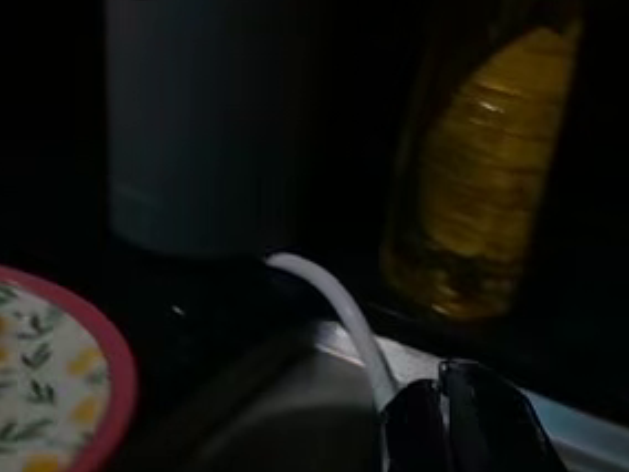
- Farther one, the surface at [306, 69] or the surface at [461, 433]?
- the surface at [306, 69]
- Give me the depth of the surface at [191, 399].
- around 0.380 m
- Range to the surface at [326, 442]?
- around 0.416 m
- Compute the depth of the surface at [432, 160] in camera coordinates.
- around 0.454 m
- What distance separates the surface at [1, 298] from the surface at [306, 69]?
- around 0.176 m
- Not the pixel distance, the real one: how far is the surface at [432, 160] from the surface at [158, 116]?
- around 0.137 m
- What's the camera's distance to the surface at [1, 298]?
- around 0.383 m
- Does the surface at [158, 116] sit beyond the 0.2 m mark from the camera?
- yes
